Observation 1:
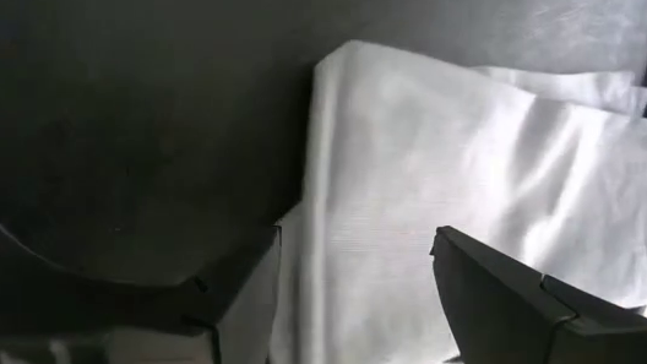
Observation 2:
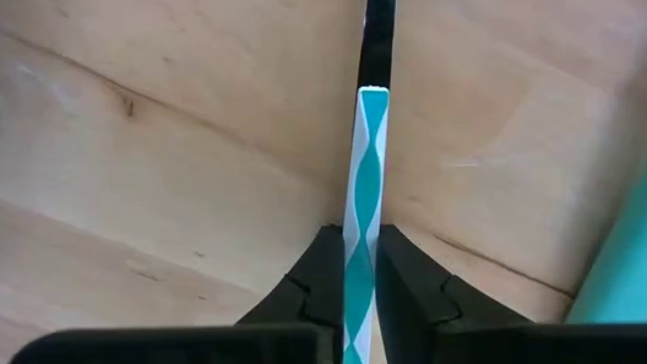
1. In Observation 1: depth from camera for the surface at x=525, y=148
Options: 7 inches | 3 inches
7 inches
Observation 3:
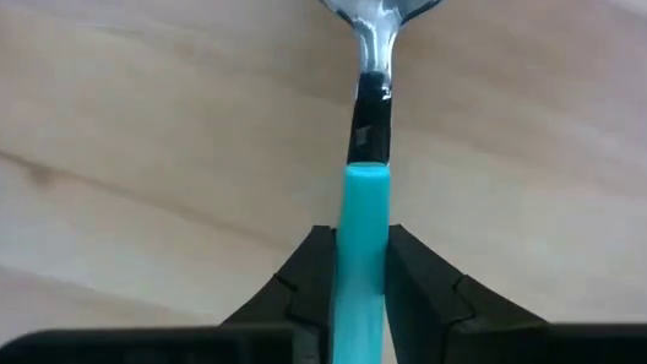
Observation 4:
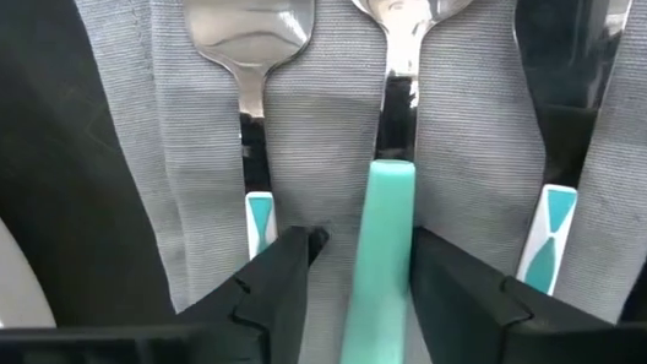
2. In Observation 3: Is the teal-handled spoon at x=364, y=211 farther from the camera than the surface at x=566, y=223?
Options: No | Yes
No
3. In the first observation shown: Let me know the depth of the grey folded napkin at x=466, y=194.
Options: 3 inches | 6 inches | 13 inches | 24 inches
6 inches
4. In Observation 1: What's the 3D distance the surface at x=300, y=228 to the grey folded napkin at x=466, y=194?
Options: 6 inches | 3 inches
3 inches
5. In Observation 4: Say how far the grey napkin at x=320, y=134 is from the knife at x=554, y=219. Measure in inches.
2 inches
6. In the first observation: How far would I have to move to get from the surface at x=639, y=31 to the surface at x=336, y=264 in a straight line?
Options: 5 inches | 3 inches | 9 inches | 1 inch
9 inches
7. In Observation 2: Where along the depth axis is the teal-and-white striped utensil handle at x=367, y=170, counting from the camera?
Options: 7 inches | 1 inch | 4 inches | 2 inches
4 inches
